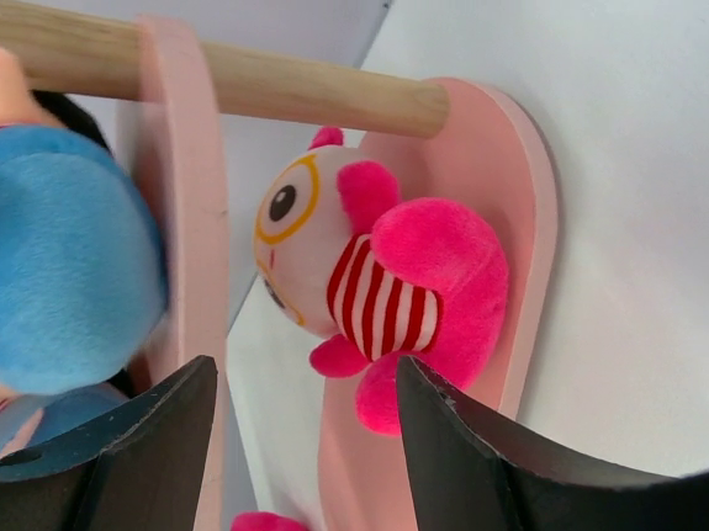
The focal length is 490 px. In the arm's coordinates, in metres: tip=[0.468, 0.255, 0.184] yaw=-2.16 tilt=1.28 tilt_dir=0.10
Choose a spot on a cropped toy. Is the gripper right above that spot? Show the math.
Cropped toy: pixel (45, 265)
Going straight down, the gripper lands at: (619, 339)
Gap right in the image ≈ -0.016 m
Gap up in the image ≈ 0.030 m
Image right, in the arm's axes = (cos(yaw), sin(yaw)) = (cos(-2.16), sin(-2.16)) = (-0.556, -0.831)
Image up, in the arm's axes = (-sin(yaw), cos(yaw)) = (0.831, -0.556)
Move = gap right * image right + gap up * image up = -0.016 * (-0.556, -0.831) + 0.030 * (0.831, -0.556) = (0.034, -0.003) m
Goal = tip + move = (0.468, 0.255) + (0.034, -0.003) = (0.502, 0.252) m
Distance to move = sqrt(0.034^2 + (-0.003)^2) = 0.034 m
Lined up (within 0.02 m)? 0.034 >= 0.02, so no
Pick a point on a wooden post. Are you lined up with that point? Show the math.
Wooden post: pixel (73, 52)
Going straight down, the gripper lands at: (619, 339)
Gap right in the image ≈ -0.072 m
Gap up in the image ≈ 0.112 m
Image right, in the arm's axes = (cos(yaw), sin(yaw)) = (cos(-2.16), sin(-2.16)) = (-0.556, -0.831)
Image up, in the arm's axes = (-sin(yaw), cos(yaw)) = (0.831, -0.556)
Move = gap right * image right + gap up * image up = -0.072 * (-0.556, -0.831) + 0.112 * (0.831, -0.556) = (0.133, -0.002) m
Goal = tip + move = (0.468, 0.255) + (0.133, -0.002) = (0.601, 0.253) m
Distance to move = sqrt(0.133^2 + (-0.002)^2) = 0.133 m
Lined up (within 0.02 m)? 0.133 >= 0.02, so no
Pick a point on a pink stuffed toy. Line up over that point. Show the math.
Pink stuffed toy: pixel (407, 267)
Going straight down, the gripper lands at: (619, 339)
Gap right in the image ≈ -0.027 m
Gap up in the image ≈ 0.031 m
Image right, in the arm's axes = (cos(yaw), sin(yaw)) = (cos(-2.16), sin(-2.16)) = (-0.556, -0.831)
Image up, in the arm's axes = (-sin(yaw), cos(yaw)) = (0.831, -0.556)
Move = gap right * image right + gap up * image up = -0.027 * (-0.556, -0.831) + 0.031 * (0.831, -0.556) = (0.041, 0.005) m
Goal = tip + move = (0.468, 0.255) + (0.041, 0.005) = (0.509, 0.260) m
Distance to move = sqrt(0.041^2 + 0.005^2) = 0.041 m
Lined up already (within 0.02 m)? 0.041 >= 0.02, so no
